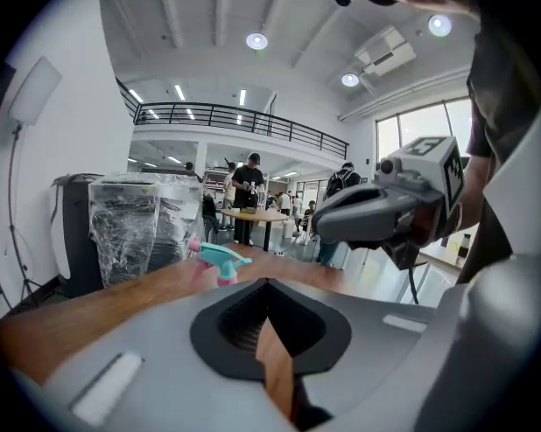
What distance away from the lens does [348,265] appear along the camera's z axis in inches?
80.54

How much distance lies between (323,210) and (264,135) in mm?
4028

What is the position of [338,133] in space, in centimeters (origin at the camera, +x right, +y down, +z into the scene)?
(255.1, -307.4, 415.2)

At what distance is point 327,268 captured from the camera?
541mm

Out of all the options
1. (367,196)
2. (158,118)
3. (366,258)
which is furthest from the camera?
(158,118)

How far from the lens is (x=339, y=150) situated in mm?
4300

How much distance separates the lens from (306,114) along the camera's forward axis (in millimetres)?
3775

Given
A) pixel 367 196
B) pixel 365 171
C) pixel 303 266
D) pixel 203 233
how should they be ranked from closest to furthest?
pixel 367 196, pixel 303 266, pixel 203 233, pixel 365 171

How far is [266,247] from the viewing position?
1.960m

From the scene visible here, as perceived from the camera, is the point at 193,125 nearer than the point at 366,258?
No

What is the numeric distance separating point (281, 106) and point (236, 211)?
4.015 meters

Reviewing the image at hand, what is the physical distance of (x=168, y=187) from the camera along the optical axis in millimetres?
442

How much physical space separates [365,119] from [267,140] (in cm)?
377.7

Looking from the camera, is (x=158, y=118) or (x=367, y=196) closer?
(x=367, y=196)

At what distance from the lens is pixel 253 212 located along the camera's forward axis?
5.971 feet

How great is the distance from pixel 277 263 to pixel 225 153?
13.903 feet

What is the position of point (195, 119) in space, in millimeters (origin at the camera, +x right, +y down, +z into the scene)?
(-2174, -2836, 3010)

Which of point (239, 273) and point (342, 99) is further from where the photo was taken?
point (342, 99)

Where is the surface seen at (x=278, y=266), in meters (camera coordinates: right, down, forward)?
(0.034, 0.206, 0.520)

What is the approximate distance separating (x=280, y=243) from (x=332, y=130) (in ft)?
14.424

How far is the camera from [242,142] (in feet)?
10.869

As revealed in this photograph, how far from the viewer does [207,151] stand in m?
3.668

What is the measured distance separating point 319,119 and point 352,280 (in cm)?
493.9
